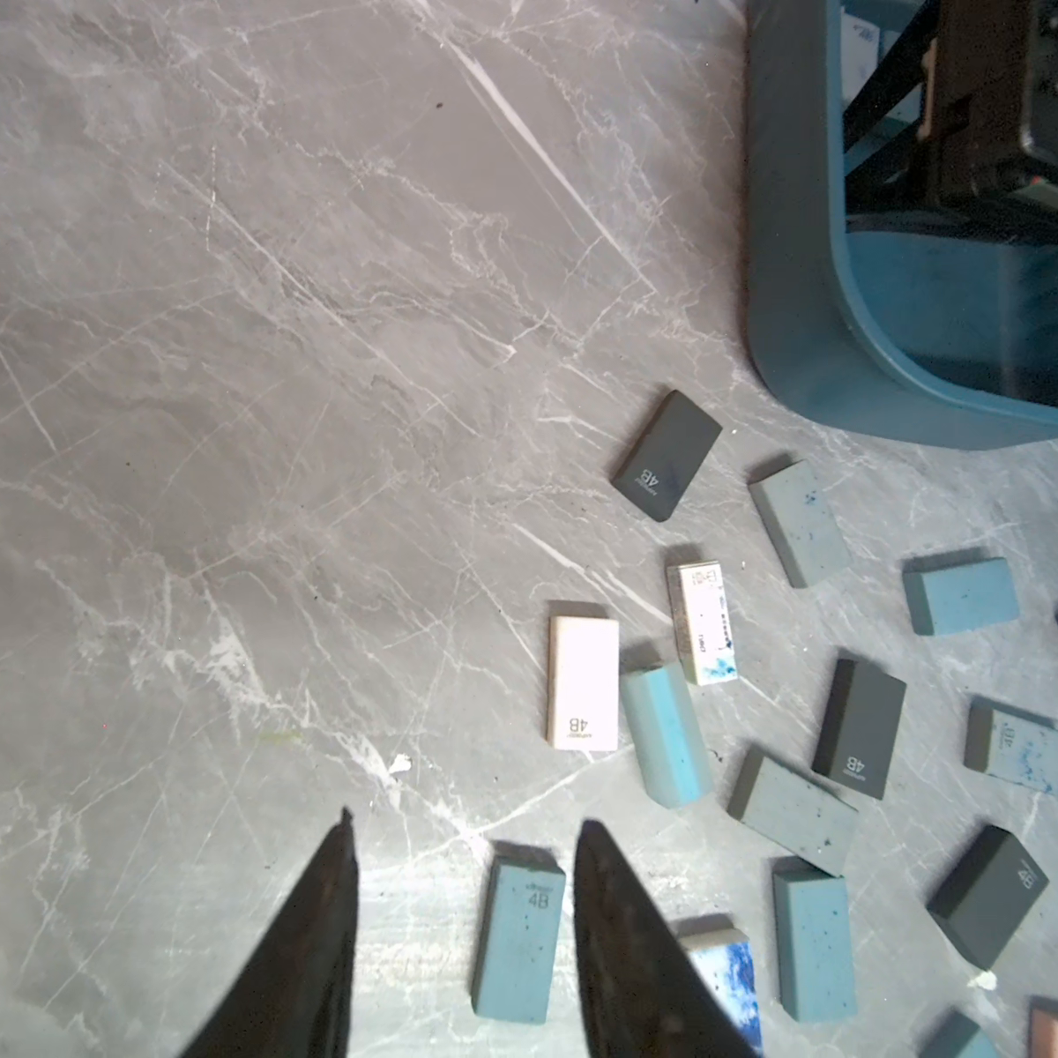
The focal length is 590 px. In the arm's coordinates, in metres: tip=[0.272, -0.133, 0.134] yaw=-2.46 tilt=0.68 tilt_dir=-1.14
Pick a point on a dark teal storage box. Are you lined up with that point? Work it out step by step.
Dark teal storage box: at (950, 343)
Going straight down, the gripper lands at: (405, 735)
Gap right in the picture ≈ 0.245 m
Gap up in the picture ≈ 0.155 m
Picture right, in the arm's axes = (cos(yaw), sin(yaw)) = (cos(-2.46), sin(-2.46)) = (-0.777, -0.630)
Picture up, in the arm's axes = (-sin(yaw), cos(yaw)) = (0.630, -0.777)
Move = gap right × picture right + gap up × picture up = 0.245 × (-0.777, -0.630) + 0.155 × (0.630, -0.777) = (-0.093, -0.275) m
Goal = tip + move = (0.272, -0.133) + (-0.093, -0.275) = (0.179, -0.408) m
Distance to move = √((-0.093)² + (-0.275)²) = 0.290 m
Lined up (within 0.02 m)? 0.290 ≥ 0.02, so no
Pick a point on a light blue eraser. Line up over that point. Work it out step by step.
Light blue eraser: at (657, 689)
Going straight down, the gripper lands at: (405, 735)
Gap right in the picture ≈ 0.089 m
Gap up in the picture ≈ 0.015 m
Picture right, in the arm's axes = (cos(yaw), sin(yaw)) = (cos(-2.46), sin(-2.46)) = (-0.777, -0.630)
Picture up, in the arm's axes = (-sin(yaw), cos(yaw)) = (0.630, -0.777)
Move = gap right × picture right + gap up × picture up = 0.089 × (-0.777, -0.630) + 0.015 × (0.630, -0.777) = (-0.060, -0.068) m
Goal = tip + move = (0.272, -0.133) + (-0.060, -0.068) = (0.212, -0.201) m
Distance to move = √((-0.060)² + (-0.068)²) = 0.091 m
Already lined up (within 0.02 m)? 0.091 ≥ 0.02, so no
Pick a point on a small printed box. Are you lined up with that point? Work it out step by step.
Small printed box: at (692, 582)
Going straight down, the gripper lands at: (405, 735)
Gap right in the picture ≈ 0.107 m
Gap up in the picture ≈ 0.051 m
Picture right, in the arm's axes = (cos(yaw), sin(yaw)) = (cos(-2.46), sin(-2.46)) = (-0.777, -0.630)
Picture up, in the arm's axes = (-sin(yaw), cos(yaw)) = (0.630, -0.777)
Move = gap right × picture right + gap up × picture up = 0.107 × (-0.777, -0.630) + 0.051 × (0.630, -0.777) = (-0.051, -0.107) m
Goal = tip + move = (0.272, -0.133) + (-0.051, -0.107) = (0.221, -0.240) m
Distance to move = √((-0.051)² + (-0.107)²) = 0.119 m
Lined up (within 0.02 m)? 0.119 ≥ 0.02, so no
